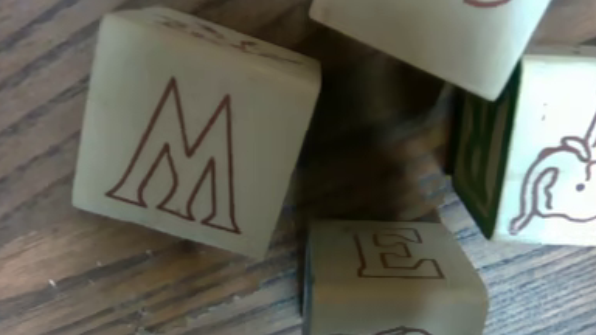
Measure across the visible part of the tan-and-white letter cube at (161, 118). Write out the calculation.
True size ≈ 3.0 cm
Opposite edges: (88, 98), (296, 157)
Apparent size = √((296 − 88)² + (157 − 98)²) = 216 px
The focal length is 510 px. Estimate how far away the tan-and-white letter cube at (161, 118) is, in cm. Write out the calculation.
Depth = focal length × true size / apparent size = 510 × 3.0 / 216 = 7.1 cm
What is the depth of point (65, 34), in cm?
9.4
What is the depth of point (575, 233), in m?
0.08
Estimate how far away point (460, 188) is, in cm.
10.0
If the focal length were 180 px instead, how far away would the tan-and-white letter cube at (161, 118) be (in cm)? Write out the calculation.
Depth = focal length × true size / apparent size = 180 × 3.0 / 216 = 2.5 cm
